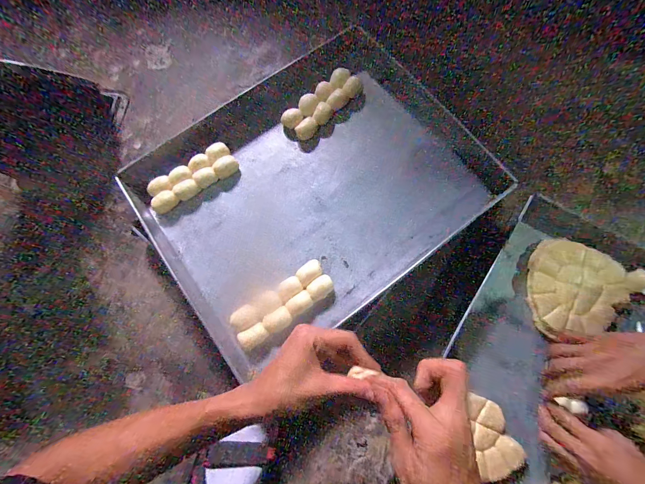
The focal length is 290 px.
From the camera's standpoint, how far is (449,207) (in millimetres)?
485

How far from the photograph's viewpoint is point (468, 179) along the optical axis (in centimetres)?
48.2

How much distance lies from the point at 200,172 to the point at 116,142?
218mm

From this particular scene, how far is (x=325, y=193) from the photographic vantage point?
514mm

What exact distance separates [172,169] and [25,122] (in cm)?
18.7

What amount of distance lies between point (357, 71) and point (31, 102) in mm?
504

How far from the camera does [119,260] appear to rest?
1.658 ft

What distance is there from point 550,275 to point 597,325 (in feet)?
0.333

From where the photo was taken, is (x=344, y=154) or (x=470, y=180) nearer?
(x=470, y=180)

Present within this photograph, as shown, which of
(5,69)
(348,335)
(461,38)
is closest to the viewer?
(348,335)

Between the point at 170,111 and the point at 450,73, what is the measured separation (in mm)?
544

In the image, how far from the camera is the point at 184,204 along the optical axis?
500 millimetres

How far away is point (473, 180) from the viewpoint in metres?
0.478

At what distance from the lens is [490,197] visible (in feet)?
1.519

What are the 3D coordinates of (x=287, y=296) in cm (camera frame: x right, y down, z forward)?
(-5.5, 8.4, 45.4)

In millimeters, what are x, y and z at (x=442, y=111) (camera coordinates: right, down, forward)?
(207, -224, 503)

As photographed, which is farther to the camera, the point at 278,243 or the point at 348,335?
the point at 278,243

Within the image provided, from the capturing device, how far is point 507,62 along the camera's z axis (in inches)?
17.98

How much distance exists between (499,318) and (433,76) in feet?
1.421

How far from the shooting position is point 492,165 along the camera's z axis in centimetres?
46.9

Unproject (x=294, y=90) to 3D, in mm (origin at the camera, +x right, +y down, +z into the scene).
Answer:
(-50, -274, 529)

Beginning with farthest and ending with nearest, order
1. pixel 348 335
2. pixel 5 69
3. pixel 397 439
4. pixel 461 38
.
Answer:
pixel 461 38
pixel 5 69
pixel 348 335
pixel 397 439
